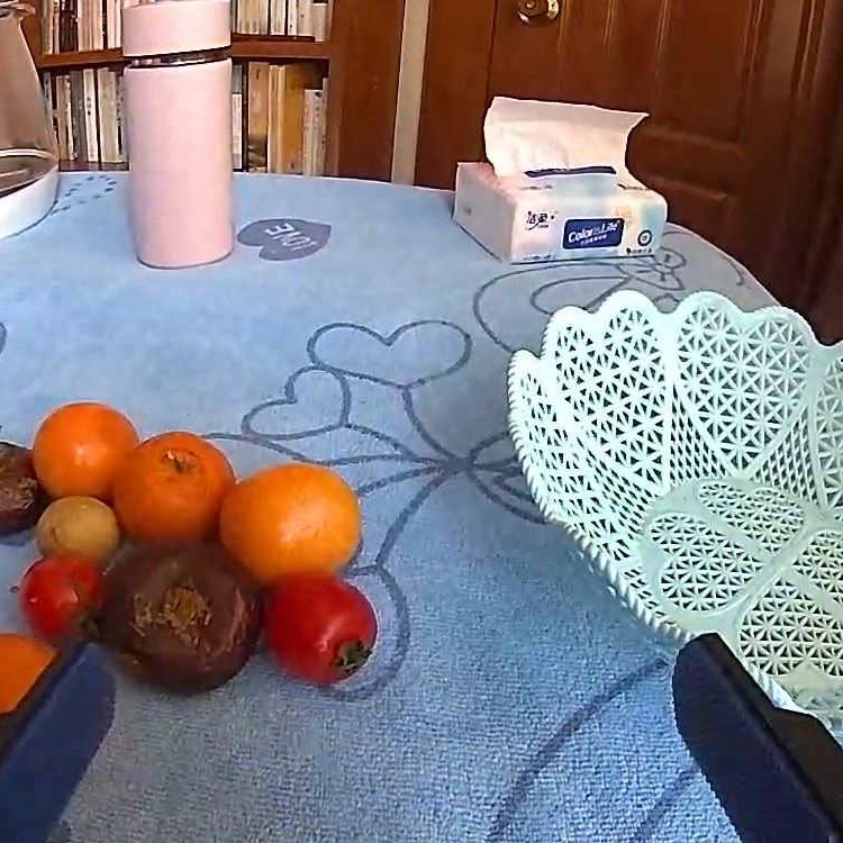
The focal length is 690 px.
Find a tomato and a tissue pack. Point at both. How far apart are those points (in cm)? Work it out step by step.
Tomato: pixel (316, 617), depth ≈ 17.1 cm
Tissue pack: pixel (553, 191), depth ≈ 41.6 cm
Gap in the image plane ≈ 24.3 cm
Depth gap = 41.6 - 17.1 = 24.5 cm
Total distance = √(gap in the image plane² + depth gap²) = √(24.3² + 24.5²) = 34.5 cm
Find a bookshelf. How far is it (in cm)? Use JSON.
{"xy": [360, 54], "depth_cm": 102.8}
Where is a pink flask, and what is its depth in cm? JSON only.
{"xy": [179, 44], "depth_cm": 31.9}
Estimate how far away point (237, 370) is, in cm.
30.3
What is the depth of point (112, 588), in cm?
17.1
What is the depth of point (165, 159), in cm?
36.0
